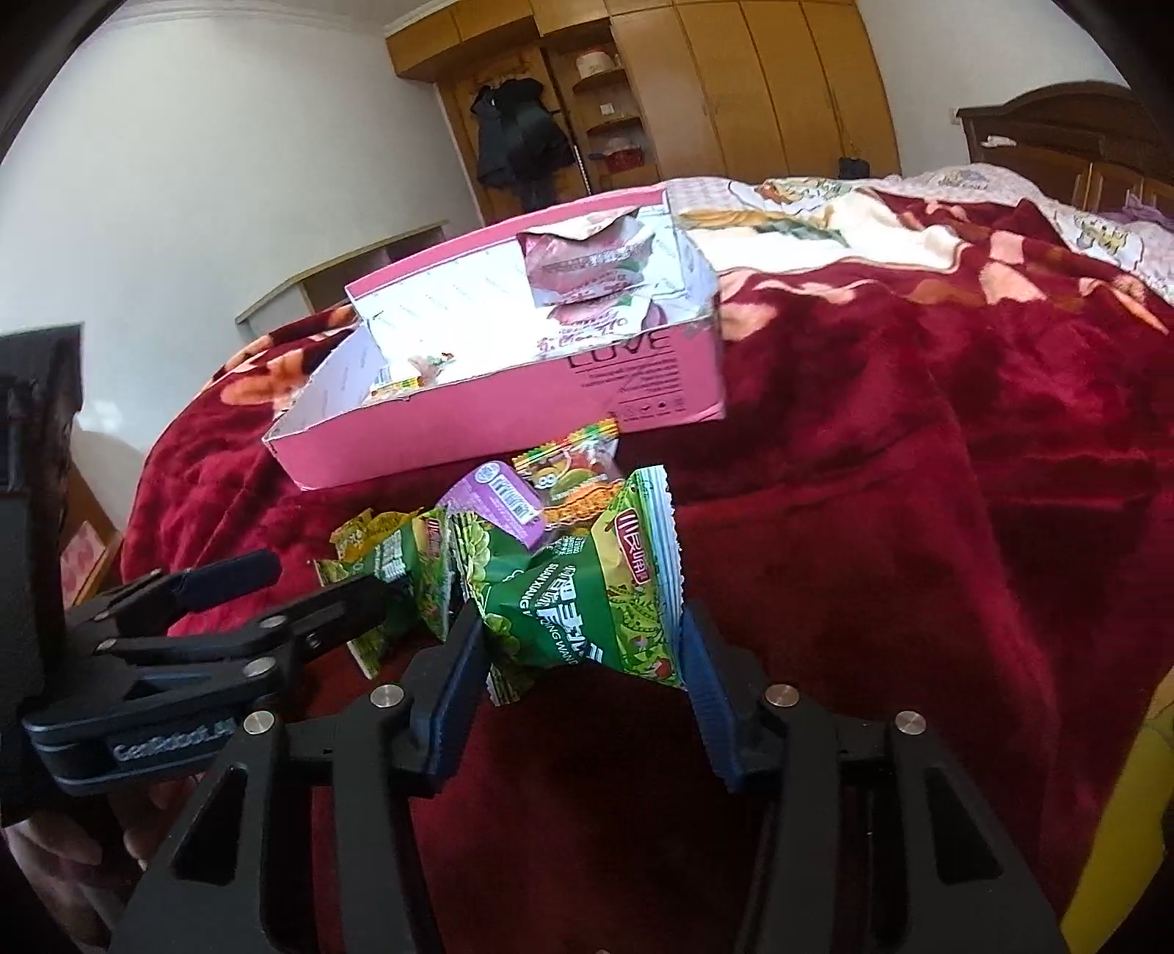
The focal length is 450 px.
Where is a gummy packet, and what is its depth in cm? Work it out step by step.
Pixel: (601, 594)
Endpoints: (479, 607), (680, 573)
Span in pixels = √((680 - 479)² + (607 - 573)²) = 204 px
Real span ≈ 5.1 cm
Distance = focal length · real span / span in pixels = 450 · 5.1 / 204 = 11.2 cm
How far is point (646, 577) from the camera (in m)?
0.10
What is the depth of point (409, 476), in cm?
24.3
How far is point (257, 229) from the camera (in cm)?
124.5
